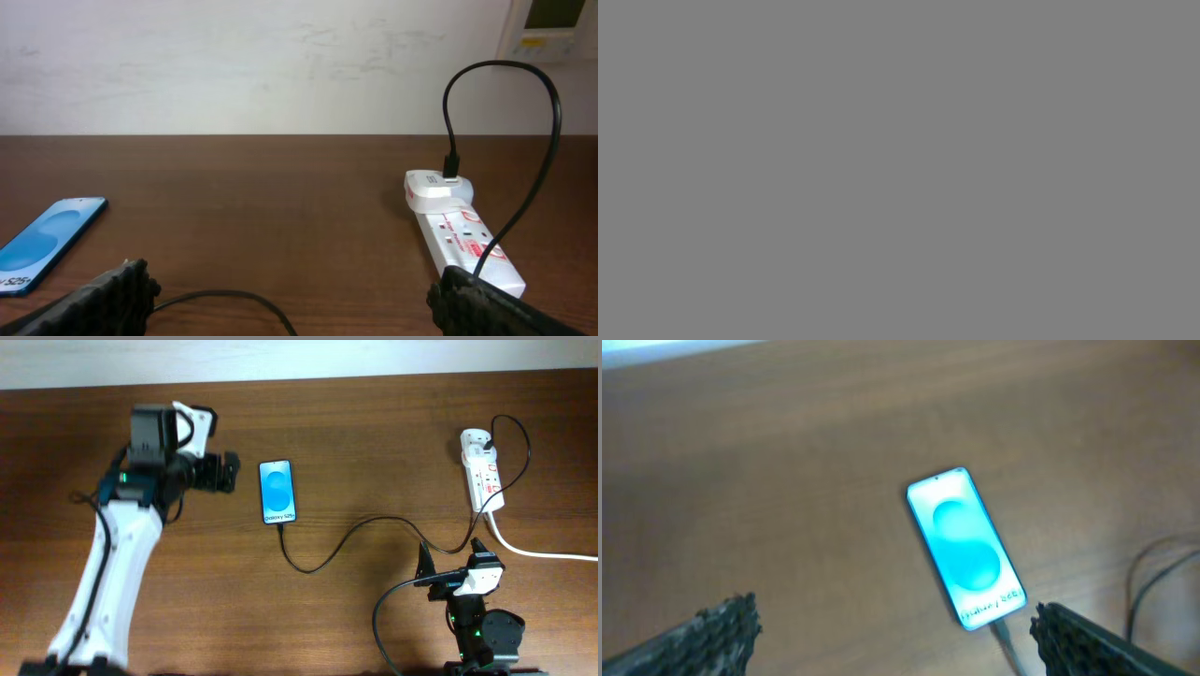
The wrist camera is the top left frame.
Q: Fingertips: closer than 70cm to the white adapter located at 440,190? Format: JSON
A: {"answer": true}
